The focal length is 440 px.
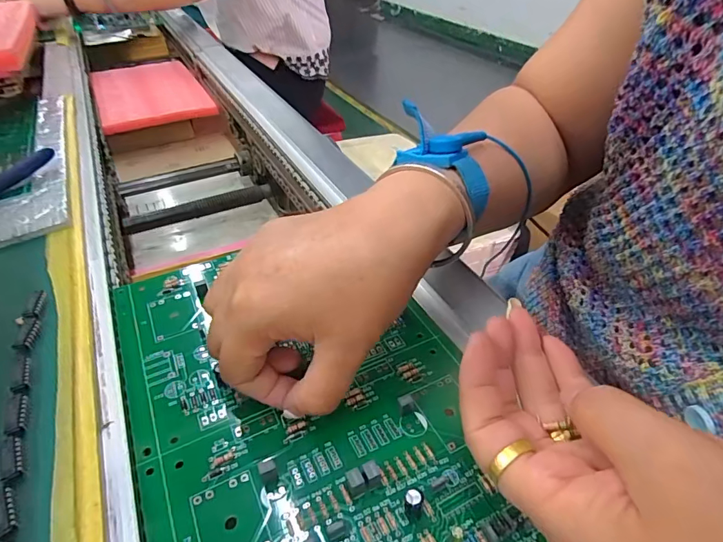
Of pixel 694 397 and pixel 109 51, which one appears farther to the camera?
pixel 109 51

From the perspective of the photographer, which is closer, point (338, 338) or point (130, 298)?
point (338, 338)

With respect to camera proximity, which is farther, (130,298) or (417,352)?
(130,298)

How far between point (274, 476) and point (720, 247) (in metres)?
0.216

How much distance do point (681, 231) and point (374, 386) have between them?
0.163 m

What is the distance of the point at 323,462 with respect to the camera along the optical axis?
0.652 feet

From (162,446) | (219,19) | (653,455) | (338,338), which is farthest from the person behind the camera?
(219,19)

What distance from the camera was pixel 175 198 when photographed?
58.3cm

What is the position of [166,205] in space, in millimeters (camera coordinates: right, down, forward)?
(-256, -87, 577)

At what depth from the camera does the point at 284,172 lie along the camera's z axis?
43.7 cm

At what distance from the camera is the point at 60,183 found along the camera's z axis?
348 mm

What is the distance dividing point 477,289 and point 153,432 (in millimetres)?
192

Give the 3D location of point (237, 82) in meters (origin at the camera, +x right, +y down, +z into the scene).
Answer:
(-0.163, -0.248, 0.575)

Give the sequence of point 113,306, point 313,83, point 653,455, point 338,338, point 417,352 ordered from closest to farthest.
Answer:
point 653,455
point 338,338
point 417,352
point 113,306
point 313,83

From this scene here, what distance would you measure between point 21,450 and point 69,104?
17.74 inches

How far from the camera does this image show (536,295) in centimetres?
37.8

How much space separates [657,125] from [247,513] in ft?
0.870

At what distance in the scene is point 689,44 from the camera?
0.640ft

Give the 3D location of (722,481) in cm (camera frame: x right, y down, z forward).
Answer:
(9.0, 5.2, 11.0)

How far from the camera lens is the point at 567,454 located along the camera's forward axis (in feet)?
0.495

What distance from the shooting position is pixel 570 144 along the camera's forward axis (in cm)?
29.9

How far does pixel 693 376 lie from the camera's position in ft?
0.686

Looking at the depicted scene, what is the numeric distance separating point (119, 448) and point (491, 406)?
16.5 centimetres
